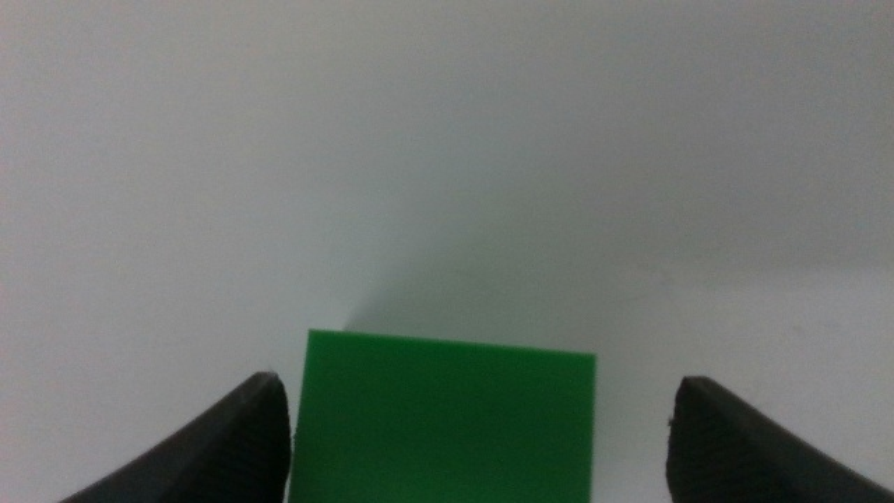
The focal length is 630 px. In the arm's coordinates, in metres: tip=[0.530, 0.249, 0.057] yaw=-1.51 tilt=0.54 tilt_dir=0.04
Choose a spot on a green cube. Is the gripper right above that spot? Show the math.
Green cube: at (447, 421)
Where the gripper would land: (482, 418)
Error right in the image ≈ -0.006 m
Error up in the image ≈ 0.000 m
Image right, in the arm's axes = (cos(yaw), sin(yaw)) = (cos(-1.51), sin(-1.51)) = (0.061, -0.998)
Image up, in the arm's axes = (-sin(yaw), cos(yaw)) = (0.998, 0.061)
Move = error right · image right + error up · image up = -0.006 · (0.061, -0.998) + 0.000 · (0.998, 0.061) = (0.000, 0.006) m
Target = tip + move = (0.530, 0.249) + (0.000, 0.006) = (0.530, 0.255) m
Length of the move = √(0.000² + 0.006²) = 0.006 m
Lined up (within 0.02 m)? 0.006 < 0.02, so yes
